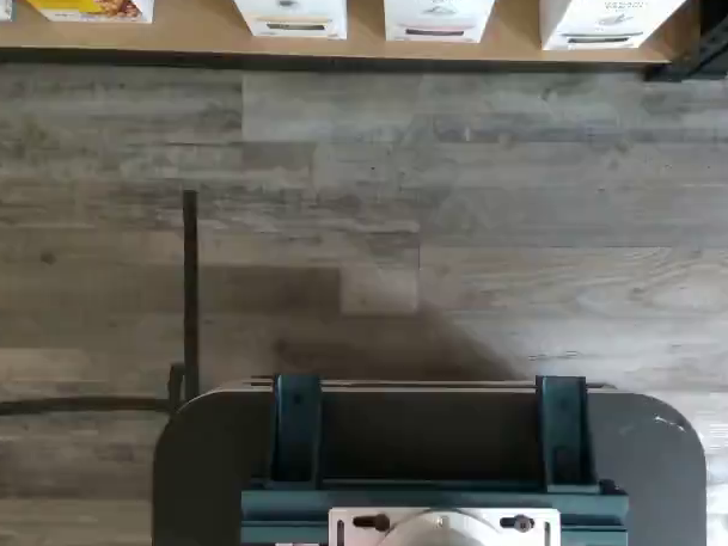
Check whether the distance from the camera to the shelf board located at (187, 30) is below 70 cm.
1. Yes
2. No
2
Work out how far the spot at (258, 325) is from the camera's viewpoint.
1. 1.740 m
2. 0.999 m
2
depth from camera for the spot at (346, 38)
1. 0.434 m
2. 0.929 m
2
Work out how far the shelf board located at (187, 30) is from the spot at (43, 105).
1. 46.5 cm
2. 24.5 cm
2
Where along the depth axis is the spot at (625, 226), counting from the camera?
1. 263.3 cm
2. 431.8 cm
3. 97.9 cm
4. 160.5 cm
3
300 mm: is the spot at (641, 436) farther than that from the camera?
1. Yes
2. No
1
